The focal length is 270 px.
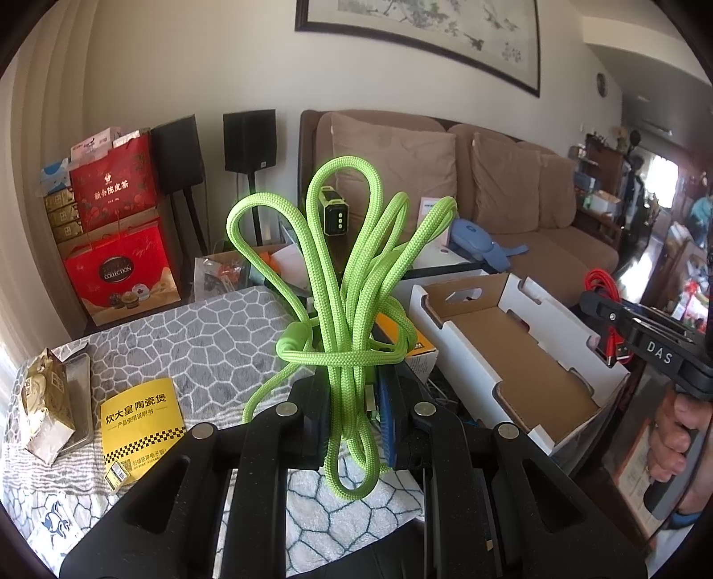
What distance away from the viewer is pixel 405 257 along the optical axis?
95 mm

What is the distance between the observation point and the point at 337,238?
65.2 centimetres

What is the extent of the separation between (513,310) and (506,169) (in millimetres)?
1100

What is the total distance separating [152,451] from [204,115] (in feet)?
3.597

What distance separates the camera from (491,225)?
3.786ft

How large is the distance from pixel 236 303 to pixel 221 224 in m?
0.775

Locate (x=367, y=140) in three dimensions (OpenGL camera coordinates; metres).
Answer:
(0.048, 0.516, -0.870)

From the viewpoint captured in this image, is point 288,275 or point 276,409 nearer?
point 276,409

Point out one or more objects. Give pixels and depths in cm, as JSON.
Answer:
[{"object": "table", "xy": [214, 330], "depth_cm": 35.1}]

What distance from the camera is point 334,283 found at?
94mm

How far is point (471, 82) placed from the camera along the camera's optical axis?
3.609 ft

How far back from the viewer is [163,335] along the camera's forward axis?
0.330 meters

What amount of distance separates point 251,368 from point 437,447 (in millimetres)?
285

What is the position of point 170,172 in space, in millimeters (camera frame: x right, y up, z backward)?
(-552, 346, -640)

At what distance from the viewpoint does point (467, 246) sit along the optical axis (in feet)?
2.869

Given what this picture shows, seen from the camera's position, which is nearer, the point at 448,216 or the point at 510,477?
the point at 510,477

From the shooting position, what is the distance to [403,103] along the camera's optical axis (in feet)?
3.498
